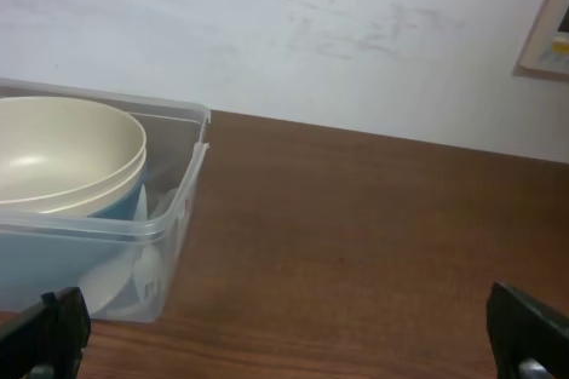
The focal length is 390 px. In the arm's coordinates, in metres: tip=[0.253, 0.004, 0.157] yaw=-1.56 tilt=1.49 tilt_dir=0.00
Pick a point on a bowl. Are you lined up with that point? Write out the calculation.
Bowl: at (32, 153)
Going straight down, the gripper lands: below the image
Offset right in the image ≈ -0.212 m
Offset up in the image ≈ 0.247 m
Image right, in the arm's axes = (cos(yaw), sin(yaw)) = (cos(-1.56), sin(-1.56)) = (0.011, -1.000)
Image up, in the arm's axes = (-sin(yaw), cos(yaw)) = (1.000, 0.011)
Move = offset right * image right + offset up * image up = -0.212 * (0.011, -1.000) + 0.247 * (1.000, 0.011) = (0.245, 0.215) m
Goal = tip + move = (0.253, 0.004) + (0.245, 0.215) = (0.498, 0.219) m
Distance to move = sqrt(0.245^2 + 0.215^2) = 0.326 m
Lined up (within 0.02 m)? 0.326 >= 0.02, so no
